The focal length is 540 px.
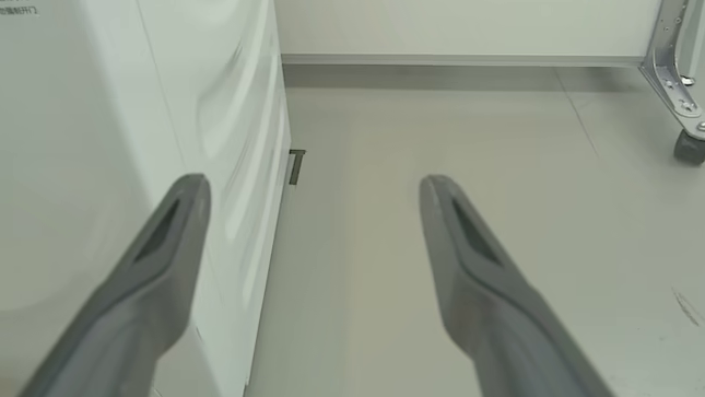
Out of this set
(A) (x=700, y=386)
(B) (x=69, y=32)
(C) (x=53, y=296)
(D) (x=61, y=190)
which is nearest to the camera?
(B) (x=69, y=32)

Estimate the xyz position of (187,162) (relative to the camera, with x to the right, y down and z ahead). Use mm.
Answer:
(-109, -23, 345)

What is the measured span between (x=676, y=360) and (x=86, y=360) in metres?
0.629

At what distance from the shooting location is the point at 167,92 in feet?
1.006

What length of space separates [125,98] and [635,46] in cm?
83.4

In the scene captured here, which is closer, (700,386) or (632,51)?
(700,386)

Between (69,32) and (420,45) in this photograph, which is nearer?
(69,32)

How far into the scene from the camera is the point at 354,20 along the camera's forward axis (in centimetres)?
83.4

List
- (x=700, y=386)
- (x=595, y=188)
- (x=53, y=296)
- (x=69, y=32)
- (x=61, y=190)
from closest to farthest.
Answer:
(x=69, y=32), (x=61, y=190), (x=53, y=296), (x=700, y=386), (x=595, y=188)

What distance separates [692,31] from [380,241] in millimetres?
594

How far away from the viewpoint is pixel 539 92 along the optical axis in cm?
93.3

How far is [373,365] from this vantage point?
0.564 metres

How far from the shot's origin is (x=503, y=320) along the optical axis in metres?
0.081

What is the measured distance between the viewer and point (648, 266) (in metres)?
0.660

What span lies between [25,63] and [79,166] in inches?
2.50

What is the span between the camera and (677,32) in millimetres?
822

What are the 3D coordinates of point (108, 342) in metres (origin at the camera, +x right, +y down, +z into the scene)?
(-0.031, 0.018, 0.067)

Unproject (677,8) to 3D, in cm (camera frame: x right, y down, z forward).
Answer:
(46.9, -27.6, 79.7)

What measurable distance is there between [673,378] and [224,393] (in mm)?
423

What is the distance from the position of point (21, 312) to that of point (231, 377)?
181mm

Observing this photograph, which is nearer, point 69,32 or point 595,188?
point 69,32

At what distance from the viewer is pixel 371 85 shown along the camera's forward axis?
0.958 m

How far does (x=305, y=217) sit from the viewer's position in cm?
71.7
